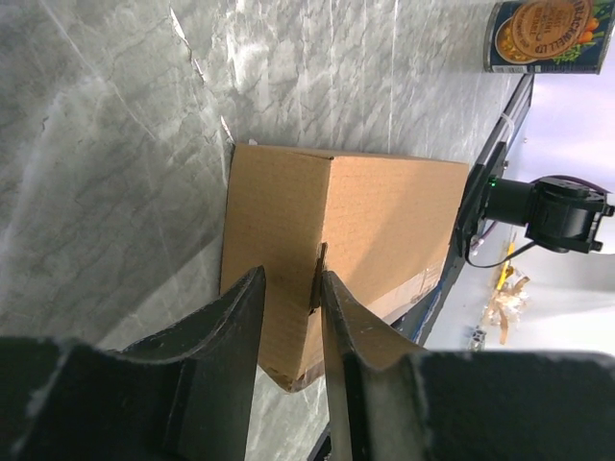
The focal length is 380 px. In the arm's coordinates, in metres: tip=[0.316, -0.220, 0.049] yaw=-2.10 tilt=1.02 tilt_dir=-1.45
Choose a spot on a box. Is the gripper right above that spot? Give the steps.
Box: pixel (381, 210)
Going straight down, the gripper lands at: (291, 277)
Error right in the picture ≈ 0.052 m
Error up in the picture ≈ 0.018 m
Picture right, in the arm's axes = (cos(yaw), sin(yaw)) = (cos(-2.10), sin(-2.10)) = (-0.505, -0.863)
Picture up, in the arm's axes = (-sin(yaw), cos(yaw)) = (0.863, -0.505)
Move = error right × picture right + error up × picture up = 0.052 × (-0.505, -0.863) + 0.018 × (0.863, -0.505) = (-0.011, -0.054) m
New position = tip + move = (0.316, -0.220) + (-0.011, -0.054) = (0.305, -0.274) m
Length of the move = √((-0.011)² + (-0.054)²) = 0.055 m
Lined up (within 0.02 m)? 0.055 ≥ 0.02, so no
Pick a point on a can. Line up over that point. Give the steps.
Can: pixel (534, 36)
Going straight down, the gripper lands at: (291, 277)
Error right in the picture ≈ 0.372 m
Error up in the picture ≈ 0.133 m
Picture right, in the arm's axes = (cos(yaw), sin(yaw)) = (cos(-2.10), sin(-2.10)) = (-0.505, -0.863)
Picture up, in the arm's axes = (-sin(yaw), cos(yaw)) = (0.863, -0.505)
Move = error right × picture right + error up × picture up = 0.372 × (-0.505, -0.863) + 0.133 × (0.863, -0.505) = (-0.073, -0.388) m
New position = tip + move = (0.316, -0.220) + (-0.073, -0.388) = (0.243, -0.608) m
Length of the move = √((-0.073)² + (-0.388)²) = 0.395 m
Lined up before the move (within 0.02 m)? 0.395 ≥ 0.02, so no
